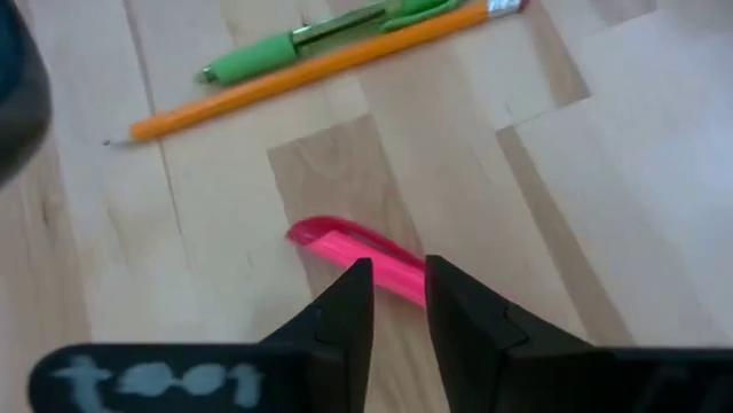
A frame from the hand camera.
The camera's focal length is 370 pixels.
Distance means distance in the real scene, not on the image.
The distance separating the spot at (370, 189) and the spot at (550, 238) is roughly 7.2 cm.
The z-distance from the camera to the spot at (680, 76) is 15.2 cm.
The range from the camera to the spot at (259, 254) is 14.7 cm.
